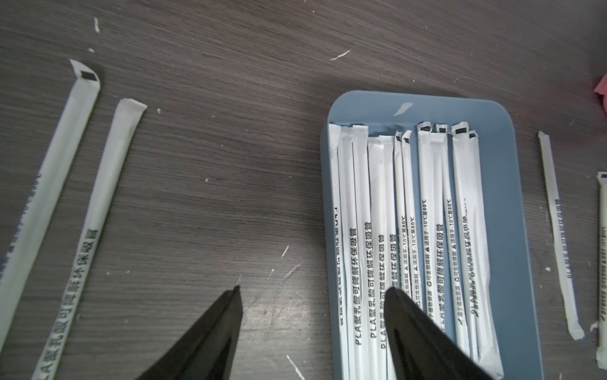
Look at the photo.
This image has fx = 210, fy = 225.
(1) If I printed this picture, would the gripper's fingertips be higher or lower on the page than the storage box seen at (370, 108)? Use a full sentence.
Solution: In the picture, the gripper's fingertips appear lower than the storage box seen at (370, 108).
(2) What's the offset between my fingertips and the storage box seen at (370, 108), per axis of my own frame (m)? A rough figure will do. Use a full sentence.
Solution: To bring the fingertips to the storage box, the gripper must move 0.05 m to the right, 0.06 m up and 0.12 m forward.
